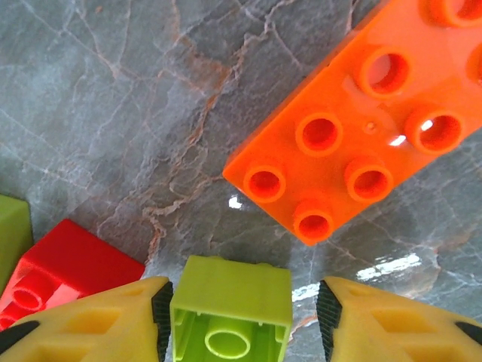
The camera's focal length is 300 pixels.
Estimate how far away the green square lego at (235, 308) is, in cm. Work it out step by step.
True size ≈ 3.1 cm
Endpoints: (170, 308), (291, 308)
Size in the image = 291 − 170 = 121 px
Distance from the camera = focal length × true size ÷ size in the image = 300 × 3.1 ÷ 121 = 7.7 cm
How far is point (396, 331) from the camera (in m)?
0.071
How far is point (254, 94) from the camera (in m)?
0.071
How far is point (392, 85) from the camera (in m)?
0.055
